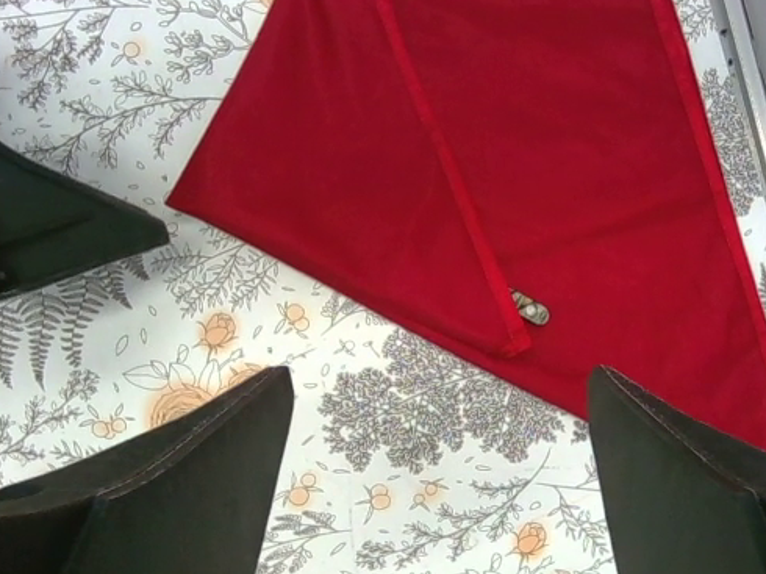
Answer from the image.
L/R of the deep red cloth napkin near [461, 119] w.r.t. gripper - right
the deep red cloth napkin z-depth - 361 mm
